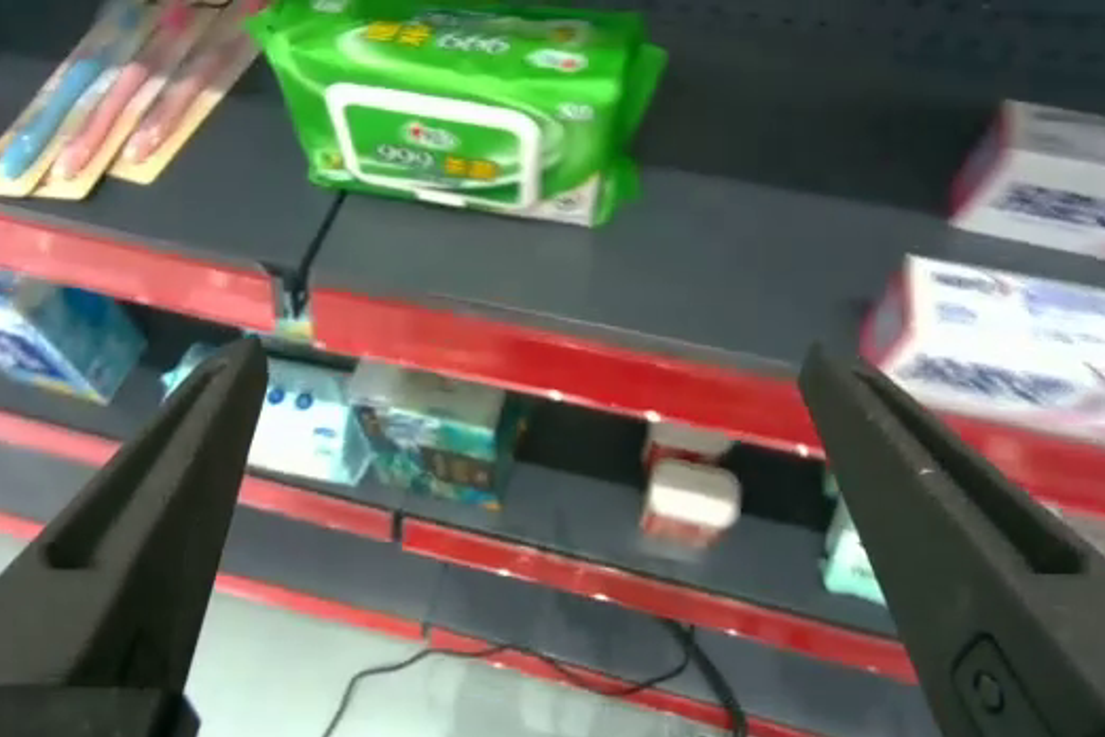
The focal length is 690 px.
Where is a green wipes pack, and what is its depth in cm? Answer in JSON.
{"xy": [466, 106], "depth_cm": 34.3}
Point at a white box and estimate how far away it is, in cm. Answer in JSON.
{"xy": [1059, 187], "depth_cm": 36.3}
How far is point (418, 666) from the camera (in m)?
1.103
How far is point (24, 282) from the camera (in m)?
0.651
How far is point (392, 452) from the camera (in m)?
0.662
